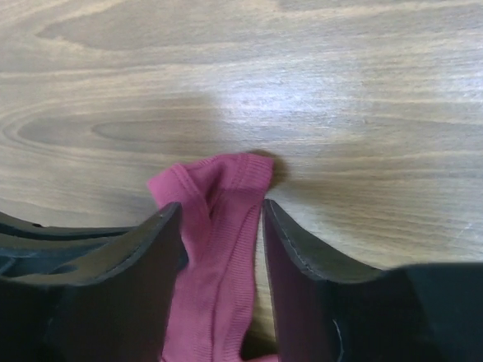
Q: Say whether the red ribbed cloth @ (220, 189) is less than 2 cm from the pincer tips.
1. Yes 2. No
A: 2. No
